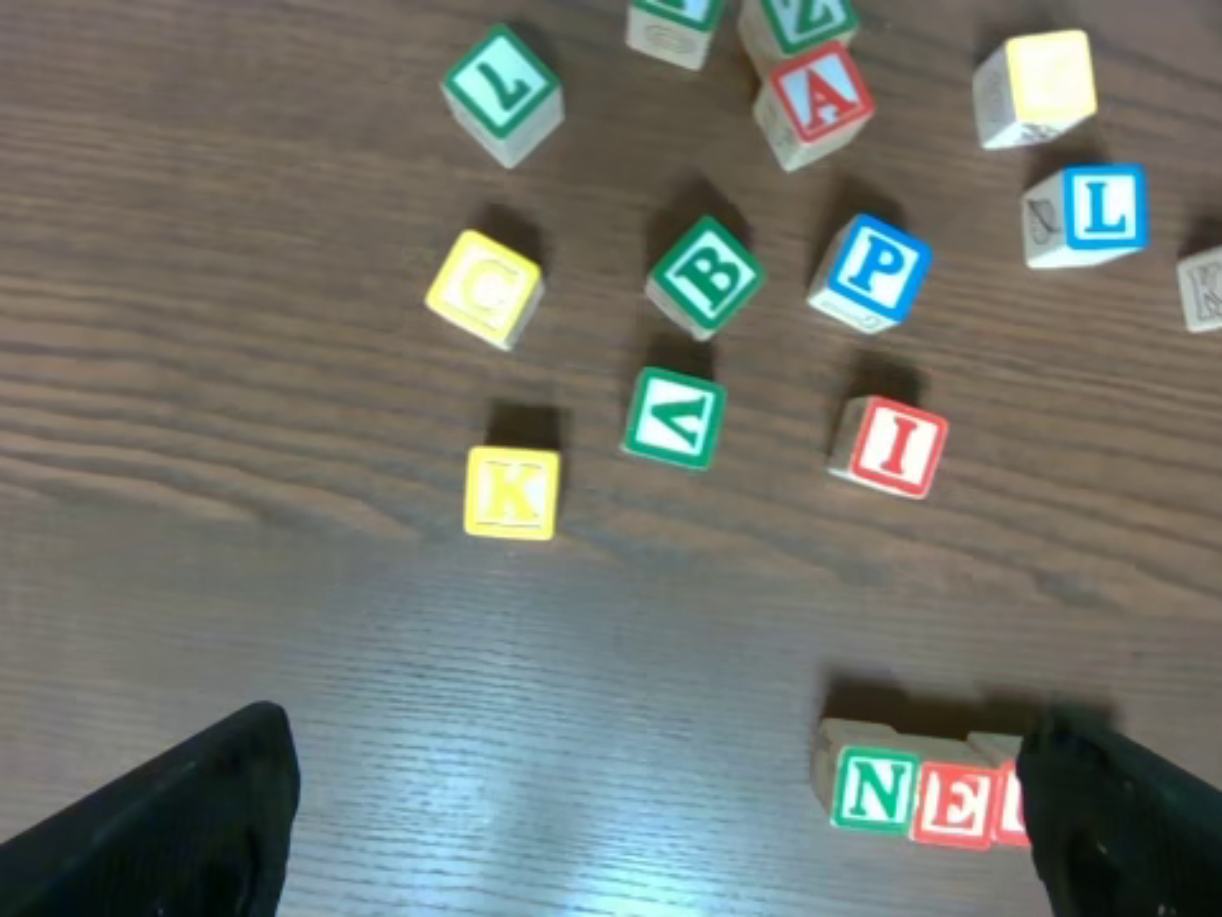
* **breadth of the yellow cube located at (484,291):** 33 millimeters.
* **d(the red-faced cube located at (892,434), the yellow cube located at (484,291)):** 150 millimeters.
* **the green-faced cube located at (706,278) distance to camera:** 287 millimeters.
